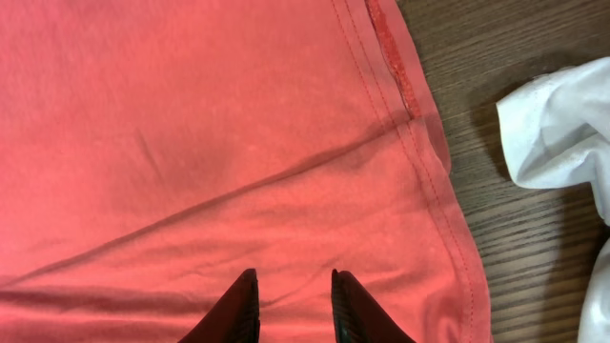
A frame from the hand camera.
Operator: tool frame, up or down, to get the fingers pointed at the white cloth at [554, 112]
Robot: Up
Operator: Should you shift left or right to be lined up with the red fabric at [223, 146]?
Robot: Left
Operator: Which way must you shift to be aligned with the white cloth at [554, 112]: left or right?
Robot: Right
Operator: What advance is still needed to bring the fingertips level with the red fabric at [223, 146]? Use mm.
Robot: ~105 mm
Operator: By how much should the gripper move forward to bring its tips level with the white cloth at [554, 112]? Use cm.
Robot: ~7.7 cm
